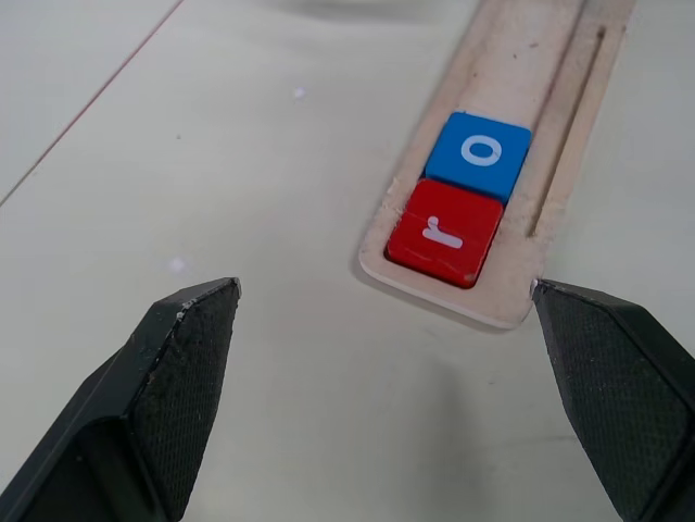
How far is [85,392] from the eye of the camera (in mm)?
61

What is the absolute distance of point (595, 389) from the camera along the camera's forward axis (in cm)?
7.6

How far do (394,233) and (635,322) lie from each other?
0.263 feet

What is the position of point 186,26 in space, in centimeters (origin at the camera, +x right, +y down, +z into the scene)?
(-8.1, -11.9, 21.2)

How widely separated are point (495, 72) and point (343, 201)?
82 mm

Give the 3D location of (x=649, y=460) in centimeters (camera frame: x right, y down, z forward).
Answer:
(4.5, 3.0, 6.3)

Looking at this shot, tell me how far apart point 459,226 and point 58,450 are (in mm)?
118

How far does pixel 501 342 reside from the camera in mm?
130

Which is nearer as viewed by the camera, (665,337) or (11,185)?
(665,337)

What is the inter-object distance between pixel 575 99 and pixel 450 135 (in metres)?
0.050

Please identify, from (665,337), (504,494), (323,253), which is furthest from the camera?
(323,253)

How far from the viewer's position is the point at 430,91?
6.88 inches

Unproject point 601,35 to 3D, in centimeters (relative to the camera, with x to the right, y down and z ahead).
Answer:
(10.1, -9.0, 16.7)

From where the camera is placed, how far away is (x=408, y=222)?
0.142m

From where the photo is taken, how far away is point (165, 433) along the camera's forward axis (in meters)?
0.065

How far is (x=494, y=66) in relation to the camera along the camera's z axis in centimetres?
17.1

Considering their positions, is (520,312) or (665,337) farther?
(520,312)

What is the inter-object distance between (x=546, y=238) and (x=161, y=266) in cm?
13.3

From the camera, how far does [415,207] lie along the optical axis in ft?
0.471

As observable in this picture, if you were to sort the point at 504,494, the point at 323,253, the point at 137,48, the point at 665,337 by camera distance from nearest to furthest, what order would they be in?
the point at 665,337 < the point at 504,494 < the point at 323,253 < the point at 137,48

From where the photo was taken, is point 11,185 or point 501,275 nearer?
point 501,275

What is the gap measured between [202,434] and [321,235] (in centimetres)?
8.8

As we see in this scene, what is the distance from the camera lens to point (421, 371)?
13.0 centimetres
